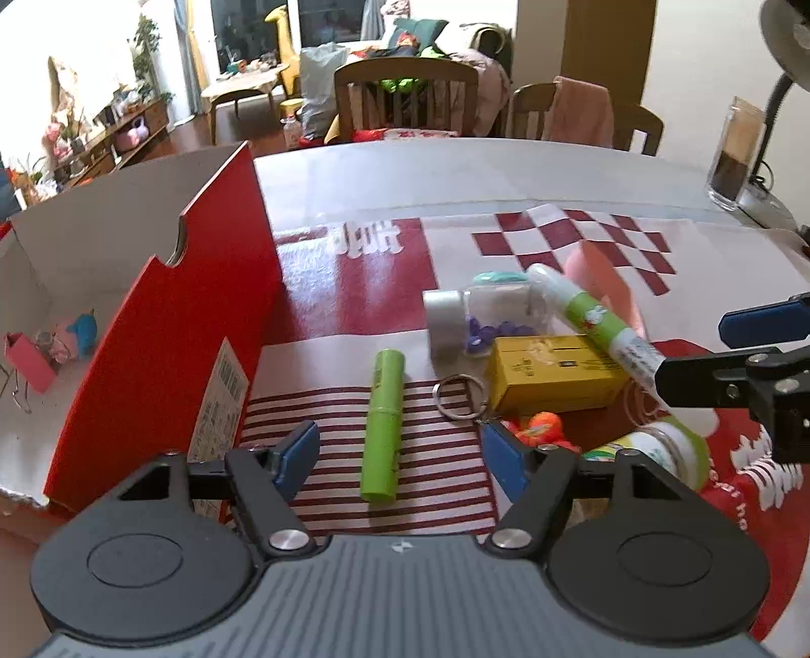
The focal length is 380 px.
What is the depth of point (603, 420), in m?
0.186
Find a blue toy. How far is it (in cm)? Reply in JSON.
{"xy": [84, 332], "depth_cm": 20.9}
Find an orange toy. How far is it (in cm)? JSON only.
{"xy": [542, 425], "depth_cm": 15.4}
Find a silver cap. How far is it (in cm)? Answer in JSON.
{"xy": [444, 323], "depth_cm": 19.5}
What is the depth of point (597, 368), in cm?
17.5
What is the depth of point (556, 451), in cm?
10.1
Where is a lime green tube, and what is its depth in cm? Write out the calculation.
Pixel: (383, 430)
Edge pixels: (366, 425), (401, 427)
Span in pixels = sqrt((401 - 366)^2 + (427 - 425)^2) = 35 px
Actual span ≈ 1.7 cm
Distance from the camera = focal length * actual span / span in pixels = 380 * 1.7 / 35 = 18.5 cm
